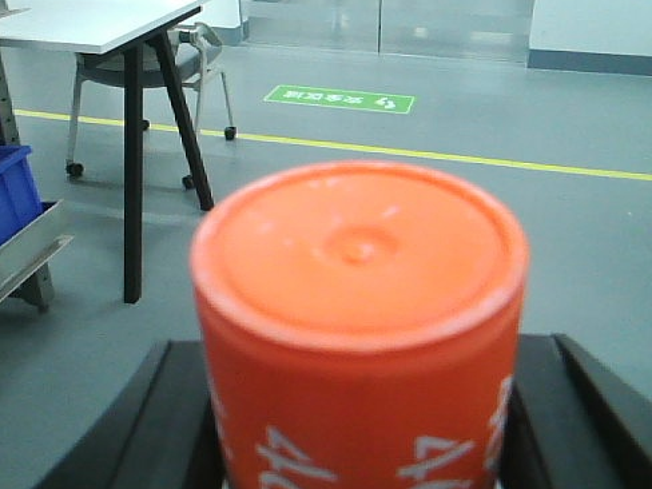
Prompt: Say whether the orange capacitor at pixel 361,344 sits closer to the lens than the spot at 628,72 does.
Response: Yes.

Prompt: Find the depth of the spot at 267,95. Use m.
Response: Roughly 3.48m.

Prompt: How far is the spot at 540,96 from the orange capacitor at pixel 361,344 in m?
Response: I'd say 3.61m.

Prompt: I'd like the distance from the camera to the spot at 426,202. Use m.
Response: It's about 0.09m away.

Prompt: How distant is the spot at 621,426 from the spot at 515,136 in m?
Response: It's about 3.00m.

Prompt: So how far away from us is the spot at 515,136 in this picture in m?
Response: Roughly 2.93m from the viewpoint.

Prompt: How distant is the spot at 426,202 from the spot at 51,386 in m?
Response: Around 1.68m, point to point.

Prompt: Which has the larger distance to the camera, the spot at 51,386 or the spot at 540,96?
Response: I think the spot at 540,96.

